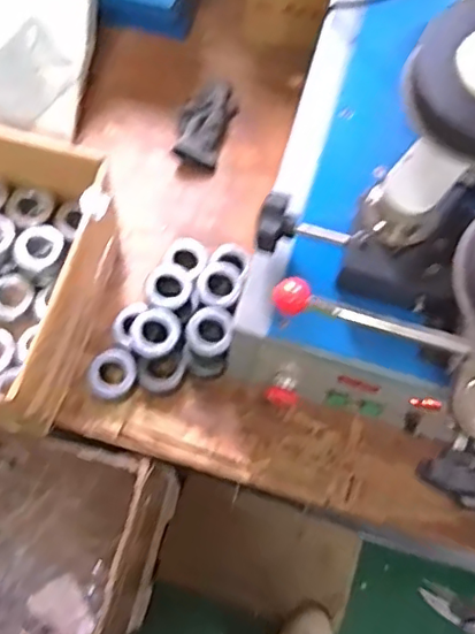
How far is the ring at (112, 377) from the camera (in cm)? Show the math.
Opposite edges: (112, 347), (112, 401)
True span ≈ 7.0 cm
Span in pixels = 401 - 347 = 54 px
Focal length ≈ 660 px
Distance from the camera = focal length · true span / span in pixels = 660 · 7.0 / 54 = 85.6 cm
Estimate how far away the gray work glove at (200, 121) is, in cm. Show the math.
Opposite edges: (220, 80), (187, 165)
True span ≈ 13.9 cm
Span in pixels = √((220 - 187)² + (165 - 80)²) = 91 px
Distance from the camera = focal length · true span / span in pixels = 660 · 13.9 / 91 = 100.8 cm
